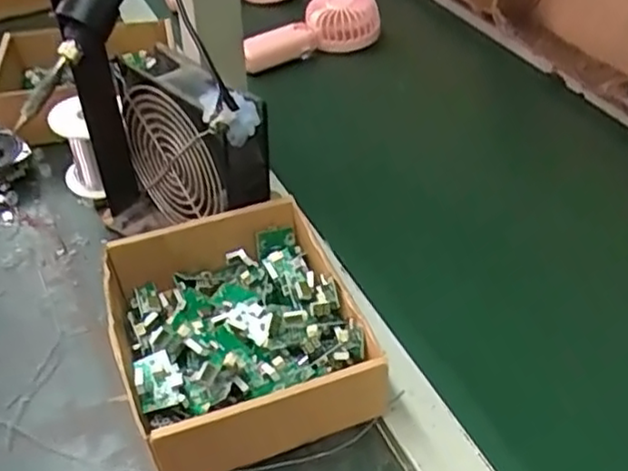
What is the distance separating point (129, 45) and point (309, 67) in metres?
0.21

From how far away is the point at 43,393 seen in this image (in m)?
0.43

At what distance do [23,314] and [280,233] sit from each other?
0.632ft

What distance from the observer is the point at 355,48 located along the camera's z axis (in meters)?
0.81

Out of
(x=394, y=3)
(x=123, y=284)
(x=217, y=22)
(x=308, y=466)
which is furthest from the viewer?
(x=394, y=3)

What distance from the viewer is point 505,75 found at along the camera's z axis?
76.9 cm

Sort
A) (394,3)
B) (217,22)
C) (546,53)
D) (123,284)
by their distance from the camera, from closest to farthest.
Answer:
(123,284) < (217,22) < (546,53) < (394,3)

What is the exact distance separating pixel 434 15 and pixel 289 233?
0.47 meters

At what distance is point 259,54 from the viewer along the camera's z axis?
2.507ft

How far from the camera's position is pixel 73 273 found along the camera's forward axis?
1.703 feet

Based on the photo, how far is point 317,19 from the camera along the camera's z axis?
0.79 meters

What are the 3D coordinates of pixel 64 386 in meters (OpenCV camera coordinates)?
(-0.158, 0.096, 0.437)

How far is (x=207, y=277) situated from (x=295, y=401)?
138 mm

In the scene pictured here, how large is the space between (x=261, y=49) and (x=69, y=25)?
1.152ft

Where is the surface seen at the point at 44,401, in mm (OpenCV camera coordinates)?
(-167, 103, 428)

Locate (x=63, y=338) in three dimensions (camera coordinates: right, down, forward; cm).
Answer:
(-17.1, 7.1, 47.4)

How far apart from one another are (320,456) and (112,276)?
0.18 metres

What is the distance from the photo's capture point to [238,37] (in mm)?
585

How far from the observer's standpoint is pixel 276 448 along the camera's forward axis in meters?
0.39

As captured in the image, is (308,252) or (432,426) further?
(308,252)

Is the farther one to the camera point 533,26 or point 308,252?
point 533,26

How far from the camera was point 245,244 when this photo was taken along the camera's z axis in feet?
1.60

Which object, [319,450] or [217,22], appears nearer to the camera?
[319,450]
